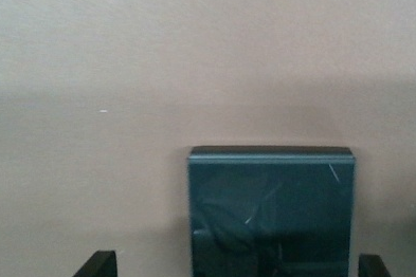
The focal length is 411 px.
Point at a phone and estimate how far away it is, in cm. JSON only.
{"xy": [271, 234], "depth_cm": 17.7}
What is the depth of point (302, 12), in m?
0.177
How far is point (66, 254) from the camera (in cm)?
19.8
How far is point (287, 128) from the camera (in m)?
0.187
